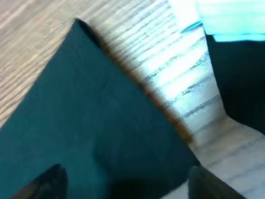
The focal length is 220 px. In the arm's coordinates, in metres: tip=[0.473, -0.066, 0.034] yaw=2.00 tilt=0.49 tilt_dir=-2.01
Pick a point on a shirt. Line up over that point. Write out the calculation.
Shirt: pixel (89, 118)
Going straight down, the gripper lands at: (147, 151)
Gap right in the image ≈ -0.039 m
Gap up in the image ≈ 0.018 m
Image right, in the arm's axes = (cos(yaw), sin(yaw)) = (cos(2.00), sin(2.00)) = (-0.416, 0.909)
Image up, in the arm's axes = (-sin(yaw), cos(yaw)) = (-0.909, -0.416)
Move = gap right · image right + gap up · image up = -0.039 · (-0.416, 0.909) + 0.018 · (-0.909, -0.416) = (0.000, -0.043) m
Target = tip + move = (0.473, -0.066) + (0.000, -0.043) = (0.473, -0.109) m
Distance to move = √(0.000² + (-0.043)²) = 0.043 m
Lined up before moving (within 0.02 m)? 0.043 ≥ 0.02, so no
